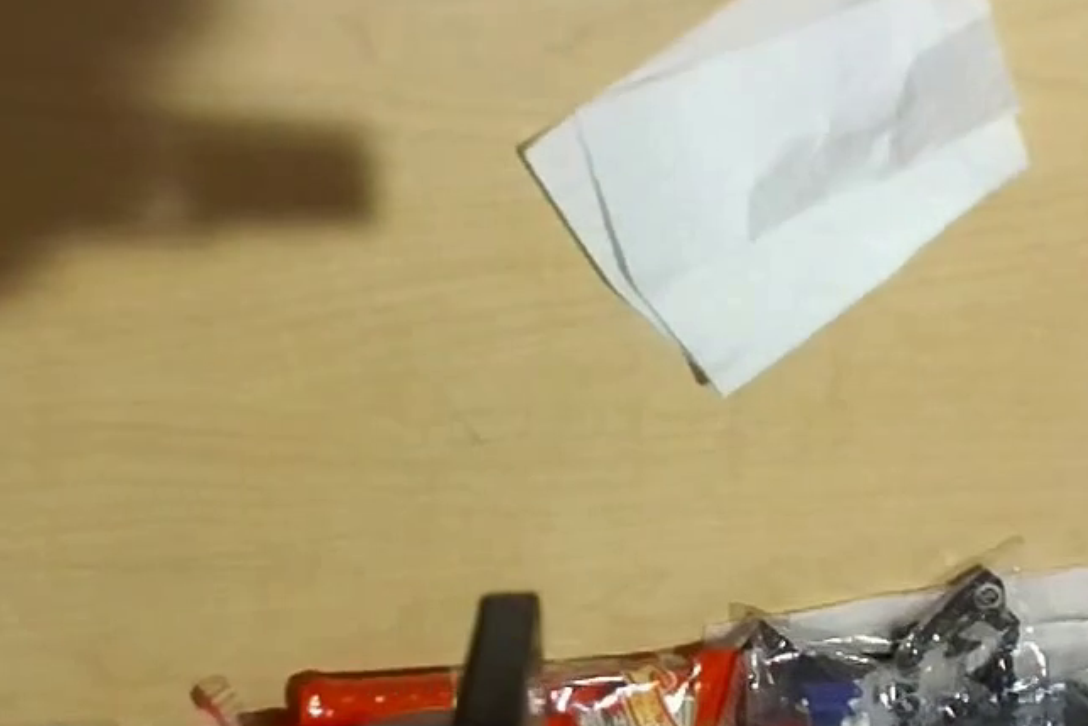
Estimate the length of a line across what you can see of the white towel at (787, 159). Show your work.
Actual size ~ 16.6 cm
Edge pixels: (609, 283), (990, 18)
Size in the image = sqrt((990 - 609)**2 + (283 - 18)**2) = 464 px
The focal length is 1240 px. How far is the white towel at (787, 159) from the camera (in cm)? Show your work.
Distance = focal length * actual size / size in the image = 1240 * 16.6 / 464 = 44.4 cm
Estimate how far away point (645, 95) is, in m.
0.431
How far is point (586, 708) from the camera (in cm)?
59.2
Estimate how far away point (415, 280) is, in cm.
45.0
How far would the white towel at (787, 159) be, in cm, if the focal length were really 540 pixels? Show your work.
Distance = focal length * actual size / size in the image = 540 * 16.6 / 464 = 19.3 cm
